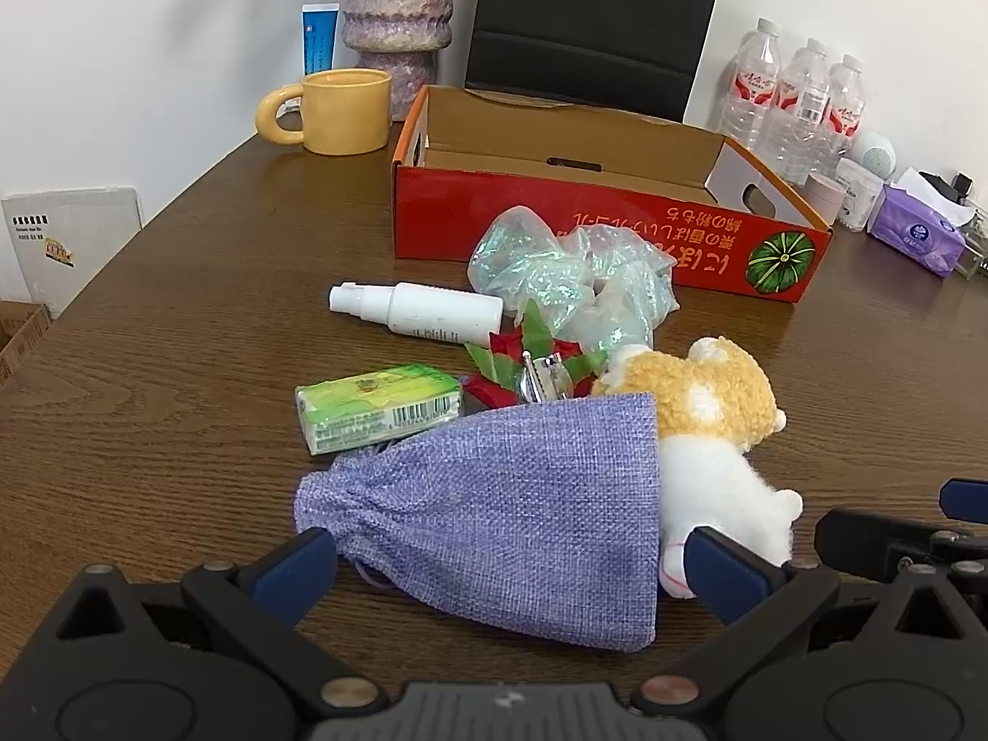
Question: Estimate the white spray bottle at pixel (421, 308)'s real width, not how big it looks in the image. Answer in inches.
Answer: Roughly 1.1 inches.

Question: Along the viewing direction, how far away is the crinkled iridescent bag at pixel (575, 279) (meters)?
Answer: Looks like 0.287 meters.

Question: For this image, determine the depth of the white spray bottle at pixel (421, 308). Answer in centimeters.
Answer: The camera is 28.8 centimeters from the white spray bottle at pixel (421, 308).

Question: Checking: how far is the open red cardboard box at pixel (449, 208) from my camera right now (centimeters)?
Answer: I'd say 34.0 centimeters.

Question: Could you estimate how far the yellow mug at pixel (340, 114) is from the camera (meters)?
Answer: The depth is 0.470 meters.

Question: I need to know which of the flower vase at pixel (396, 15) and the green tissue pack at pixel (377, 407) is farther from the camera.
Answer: The flower vase is farther.

